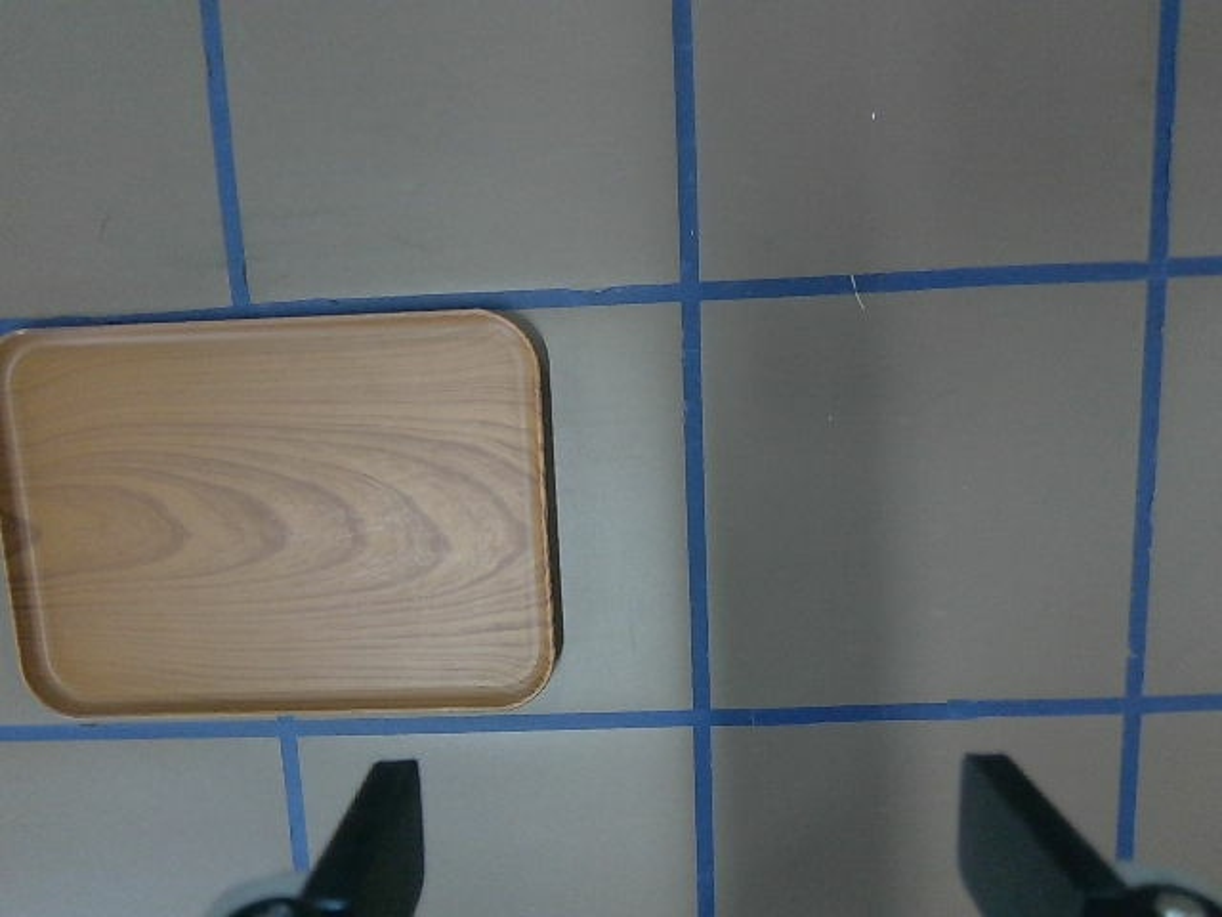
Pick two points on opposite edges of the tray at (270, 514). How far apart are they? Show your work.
True size ≈ 22.6 cm
Edges: (268, 319), (283, 710)
Size in the image = √((283 − 268)² + (710 − 319)²) = 391 px
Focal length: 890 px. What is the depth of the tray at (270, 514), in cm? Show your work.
Distance from the camera = focal length × true size ÷ size in the image = 890 × 22.6 ÷ 391 = 51.4 cm
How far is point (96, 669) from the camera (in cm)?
51.8
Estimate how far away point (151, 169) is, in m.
0.473
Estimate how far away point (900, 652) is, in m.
0.499
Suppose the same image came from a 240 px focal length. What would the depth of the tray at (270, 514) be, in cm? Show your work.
Distance from the camera = focal length × true size ÷ size in the image = 240 × 22.6 ÷ 391 = 13.9 cm
